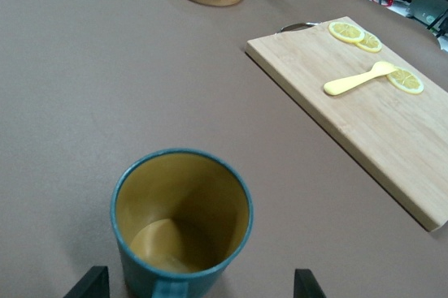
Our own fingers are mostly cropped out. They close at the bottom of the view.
Is the cup sitting left or right of the fingertips? left
The cup: how far above or below the gripper axis, as the wrist camera sees it (millimetres)? up: 15
Looking down the gripper's axis, how far ahead of the tips is the cup (millimetres)? Just the number. 104
